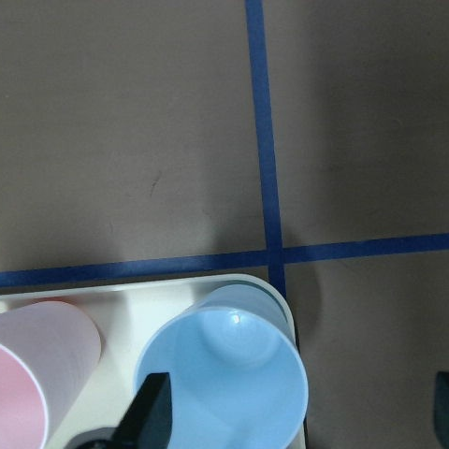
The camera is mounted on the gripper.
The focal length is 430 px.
the blue cup at (228,353) side relative to gripper (left/right):
left
approach-axis distance from the fingertips to the blue cup at (228,353) (centimeters):
10.7
